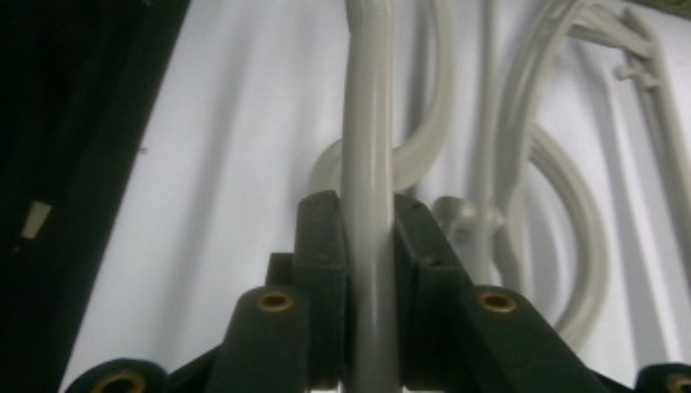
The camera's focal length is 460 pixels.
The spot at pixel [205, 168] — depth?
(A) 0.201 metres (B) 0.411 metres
A
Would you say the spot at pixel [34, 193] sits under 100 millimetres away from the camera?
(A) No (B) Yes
A
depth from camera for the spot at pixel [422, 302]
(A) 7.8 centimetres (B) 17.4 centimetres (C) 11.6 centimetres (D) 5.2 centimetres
A
